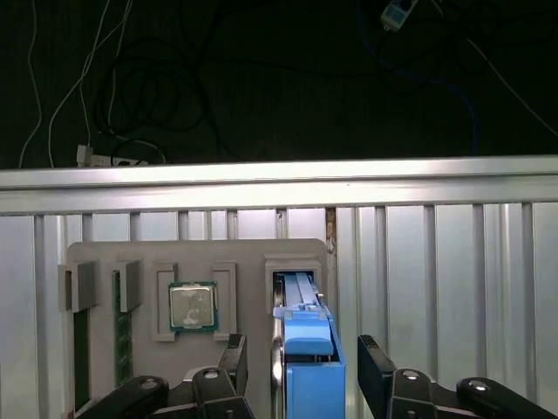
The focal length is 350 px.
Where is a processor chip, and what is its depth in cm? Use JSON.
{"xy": [193, 298], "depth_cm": 25.9}
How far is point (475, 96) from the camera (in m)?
1.110
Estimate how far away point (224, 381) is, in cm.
10.1
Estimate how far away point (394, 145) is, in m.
1.112
